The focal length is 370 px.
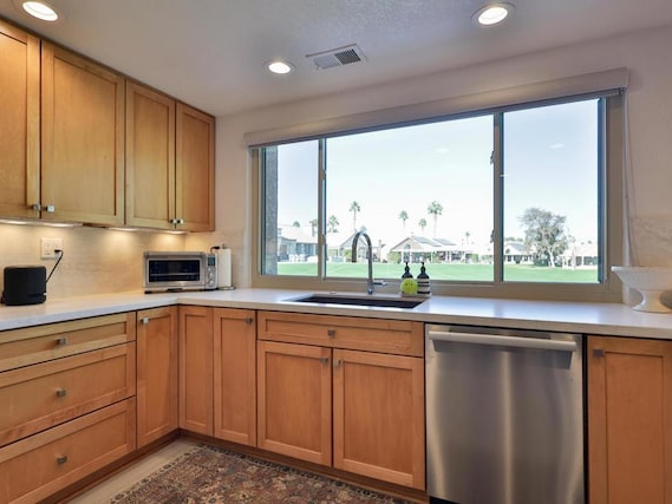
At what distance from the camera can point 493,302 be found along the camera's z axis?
1992mm

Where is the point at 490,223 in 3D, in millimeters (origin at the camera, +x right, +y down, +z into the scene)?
(931, -171, 2232)

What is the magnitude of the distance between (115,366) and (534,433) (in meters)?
1.98

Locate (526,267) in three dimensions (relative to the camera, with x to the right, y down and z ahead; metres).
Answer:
(1.10, 0.09, 2.15)

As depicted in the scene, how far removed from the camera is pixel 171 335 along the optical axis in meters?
2.23

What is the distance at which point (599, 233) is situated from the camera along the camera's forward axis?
6.54 ft

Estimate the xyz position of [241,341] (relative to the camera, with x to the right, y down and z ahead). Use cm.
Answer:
(-53, 51, 211)

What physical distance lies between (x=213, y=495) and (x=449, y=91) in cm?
252

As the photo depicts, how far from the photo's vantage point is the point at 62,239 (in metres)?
2.25

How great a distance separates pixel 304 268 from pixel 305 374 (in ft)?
3.24

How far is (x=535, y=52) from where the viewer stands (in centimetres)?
203

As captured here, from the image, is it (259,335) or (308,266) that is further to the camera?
(308,266)

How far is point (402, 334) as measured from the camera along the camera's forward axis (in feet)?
5.67

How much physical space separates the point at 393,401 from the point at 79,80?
92.9 inches

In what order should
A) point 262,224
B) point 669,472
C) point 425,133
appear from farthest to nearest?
point 262,224, point 425,133, point 669,472

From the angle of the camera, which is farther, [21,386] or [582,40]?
[582,40]

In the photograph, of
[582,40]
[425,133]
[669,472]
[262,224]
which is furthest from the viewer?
[262,224]

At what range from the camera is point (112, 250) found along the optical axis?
2551 millimetres

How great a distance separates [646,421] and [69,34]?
3032 mm

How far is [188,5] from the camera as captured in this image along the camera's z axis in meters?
1.63

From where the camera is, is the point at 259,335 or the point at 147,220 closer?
the point at 259,335

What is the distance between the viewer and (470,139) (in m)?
2.30

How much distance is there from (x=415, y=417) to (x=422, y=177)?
147cm
